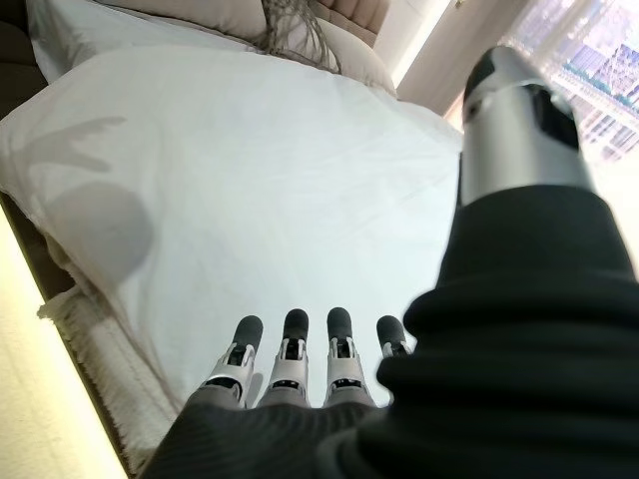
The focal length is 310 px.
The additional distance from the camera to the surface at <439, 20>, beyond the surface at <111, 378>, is 2212 mm.
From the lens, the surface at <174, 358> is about 325 mm away.
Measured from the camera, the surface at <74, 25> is 609 mm away.
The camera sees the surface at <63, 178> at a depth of 376 mm.
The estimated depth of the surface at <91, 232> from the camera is 349 mm.
